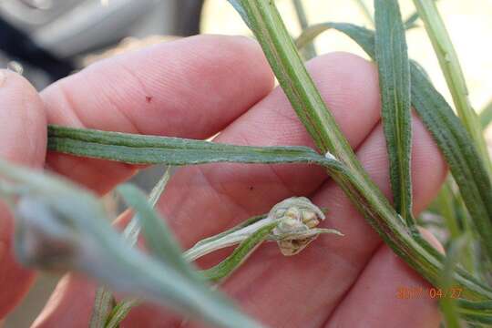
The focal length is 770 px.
<question>Give the depth of the narrow lance-shaped leaf at 156,231 relative to the camera.</question>
<answer>Close to 12.3 centimetres.</answer>
<question>Give me the difference in range between point 379,6 and point 59,199, the first being farther.</question>
<answer>Point 379,6 sits 10.1 centimetres further back.</answer>
<question>What's the camera's distance to the green leaf at 169,148?</question>
<answer>Maybe 19.1 centimetres.</answer>
<question>depth from camera for point 239,86</question>
<answer>Somewhere near 24.7 centimetres.</answer>
<question>In this photo, does point 431,149 lie less than 40 centimetres from the point the shot was taken from? Return a boolean.</question>
<answer>True</answer>
